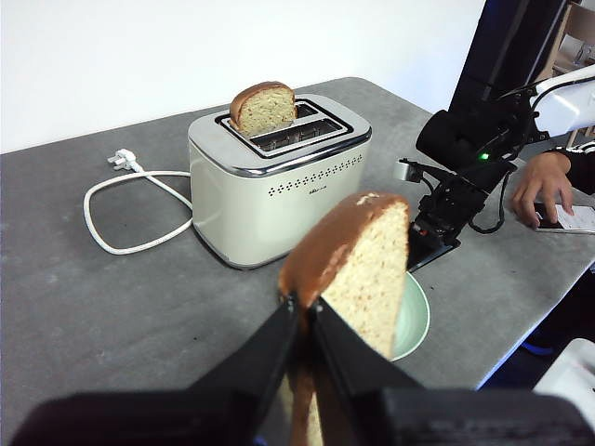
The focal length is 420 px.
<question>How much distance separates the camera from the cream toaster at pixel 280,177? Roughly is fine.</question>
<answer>~0.51 m</answer>
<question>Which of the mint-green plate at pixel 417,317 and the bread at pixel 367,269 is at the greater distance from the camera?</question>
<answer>the mint-green plate</answer>
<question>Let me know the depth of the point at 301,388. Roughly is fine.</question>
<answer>~0.12 m</answer>
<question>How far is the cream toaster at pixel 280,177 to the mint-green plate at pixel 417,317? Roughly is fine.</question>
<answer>~0.26 m</answer>
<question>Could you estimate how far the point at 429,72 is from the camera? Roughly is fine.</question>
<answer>~1.56 m</answer>
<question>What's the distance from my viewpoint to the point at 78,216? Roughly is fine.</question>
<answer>~0.65 m</answer>
